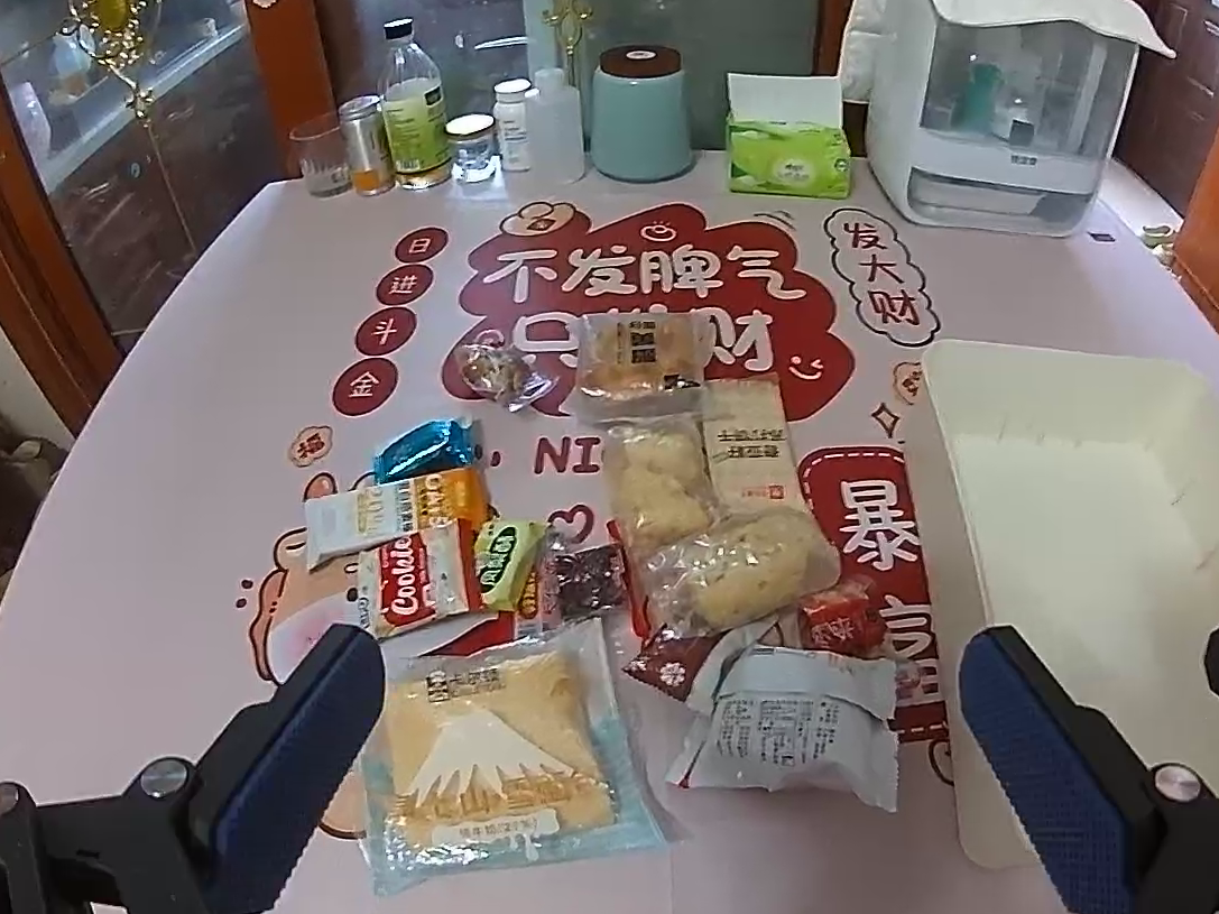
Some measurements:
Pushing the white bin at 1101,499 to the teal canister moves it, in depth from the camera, farther
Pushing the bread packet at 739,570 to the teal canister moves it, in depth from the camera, farther
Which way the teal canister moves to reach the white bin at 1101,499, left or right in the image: right.
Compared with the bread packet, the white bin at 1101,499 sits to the right in the photo.
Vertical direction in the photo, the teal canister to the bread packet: down.
